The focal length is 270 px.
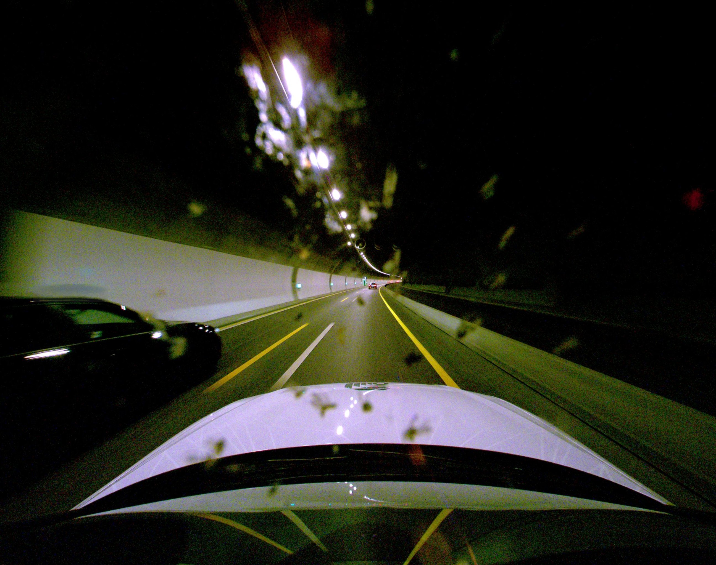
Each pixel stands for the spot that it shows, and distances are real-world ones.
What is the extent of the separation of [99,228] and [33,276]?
1710mm

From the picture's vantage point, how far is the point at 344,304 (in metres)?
18.4

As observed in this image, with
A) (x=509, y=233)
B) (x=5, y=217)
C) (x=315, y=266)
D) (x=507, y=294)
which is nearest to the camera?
(x=5, y=217)

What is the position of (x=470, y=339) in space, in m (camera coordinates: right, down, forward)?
(2.43, 1.31, 6.09)

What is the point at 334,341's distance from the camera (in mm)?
6875

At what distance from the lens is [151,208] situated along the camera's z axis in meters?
7.92

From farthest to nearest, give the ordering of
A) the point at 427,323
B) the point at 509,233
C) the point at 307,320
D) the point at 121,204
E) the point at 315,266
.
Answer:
the point at 315,266 → the point at 509,233 → the point at 307,320 → the point at 427,323 → the point at 121,204

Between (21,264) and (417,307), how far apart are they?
11.9 metres

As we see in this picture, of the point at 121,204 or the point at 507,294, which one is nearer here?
the point at 121,204

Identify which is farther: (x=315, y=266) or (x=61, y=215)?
(x=315, y=266)

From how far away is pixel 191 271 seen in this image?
1064cm

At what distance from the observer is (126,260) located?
7.72 m

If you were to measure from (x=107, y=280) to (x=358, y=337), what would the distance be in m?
6.96

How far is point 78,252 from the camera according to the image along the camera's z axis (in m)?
6.44

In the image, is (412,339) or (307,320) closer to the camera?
(412,339)

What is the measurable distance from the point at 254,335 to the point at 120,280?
401 cm

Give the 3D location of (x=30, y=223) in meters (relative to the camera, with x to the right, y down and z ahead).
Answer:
(-6.74, -1.15, 5.43)

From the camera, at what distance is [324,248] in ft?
99.5

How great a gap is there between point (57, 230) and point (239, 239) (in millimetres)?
7574

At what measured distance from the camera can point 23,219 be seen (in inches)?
209

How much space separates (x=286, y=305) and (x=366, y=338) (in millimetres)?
12335

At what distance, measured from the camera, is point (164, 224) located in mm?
8705

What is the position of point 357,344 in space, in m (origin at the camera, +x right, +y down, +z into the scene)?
(-0.15, 1.53, 6.51)
